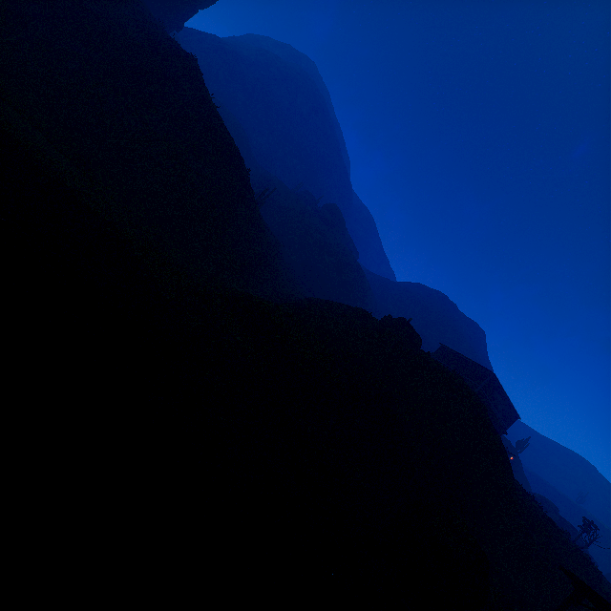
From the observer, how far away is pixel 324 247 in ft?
194

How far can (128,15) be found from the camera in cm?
2917

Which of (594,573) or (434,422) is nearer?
(434,422)

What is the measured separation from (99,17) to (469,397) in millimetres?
40333

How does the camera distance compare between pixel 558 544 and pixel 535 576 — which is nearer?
pixel 535 576

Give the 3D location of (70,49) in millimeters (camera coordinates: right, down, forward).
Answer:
(-15779, -17188, 20484)

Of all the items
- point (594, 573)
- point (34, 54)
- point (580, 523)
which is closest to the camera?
point (34, 54)

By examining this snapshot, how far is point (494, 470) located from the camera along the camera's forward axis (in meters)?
18.3

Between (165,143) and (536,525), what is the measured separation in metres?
37.4

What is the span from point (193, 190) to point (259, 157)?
62612 mm

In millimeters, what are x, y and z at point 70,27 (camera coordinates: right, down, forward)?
(-16538, -19557, 21469)

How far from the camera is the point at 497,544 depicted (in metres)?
16.7

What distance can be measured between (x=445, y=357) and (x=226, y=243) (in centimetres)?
3119

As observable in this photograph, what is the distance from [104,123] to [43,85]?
3.30m

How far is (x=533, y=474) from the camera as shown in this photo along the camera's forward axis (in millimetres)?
79750

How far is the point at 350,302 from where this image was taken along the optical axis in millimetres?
58875

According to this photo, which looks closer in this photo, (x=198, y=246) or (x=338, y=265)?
(x=198, y=246)

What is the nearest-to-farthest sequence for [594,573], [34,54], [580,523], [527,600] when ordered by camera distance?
[527,600] → [34,54] → [594,573] → [580,523]

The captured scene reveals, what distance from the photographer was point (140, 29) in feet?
94.8

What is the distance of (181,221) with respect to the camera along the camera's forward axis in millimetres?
22766

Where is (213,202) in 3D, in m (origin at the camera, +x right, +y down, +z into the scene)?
(-7.70, -8.58, 25.55)

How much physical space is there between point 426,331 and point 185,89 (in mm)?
64652

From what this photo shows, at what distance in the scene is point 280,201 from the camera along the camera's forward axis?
198ft
